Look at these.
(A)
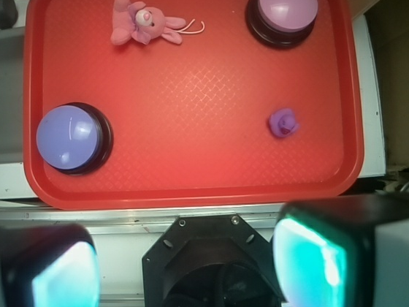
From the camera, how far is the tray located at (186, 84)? 32.0 cm
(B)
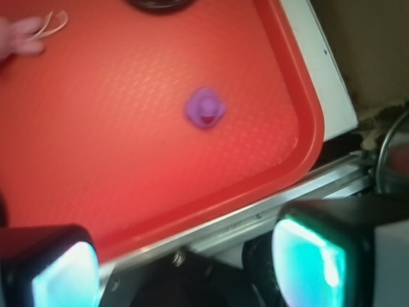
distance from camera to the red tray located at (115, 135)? 23.6 cm
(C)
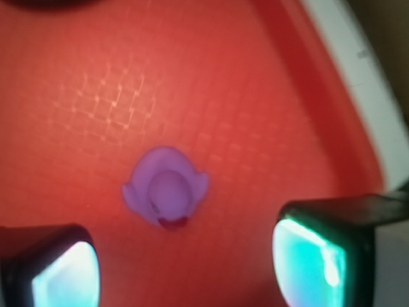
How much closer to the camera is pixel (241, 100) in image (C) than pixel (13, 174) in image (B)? 8.5 cm
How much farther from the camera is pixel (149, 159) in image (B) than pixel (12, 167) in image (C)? 12.6 cm
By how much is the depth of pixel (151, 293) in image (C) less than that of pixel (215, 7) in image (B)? 12.3 cm
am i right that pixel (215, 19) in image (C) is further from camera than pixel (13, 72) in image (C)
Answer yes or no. yes
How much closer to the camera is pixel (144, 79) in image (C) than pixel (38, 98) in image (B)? 9.8 cm
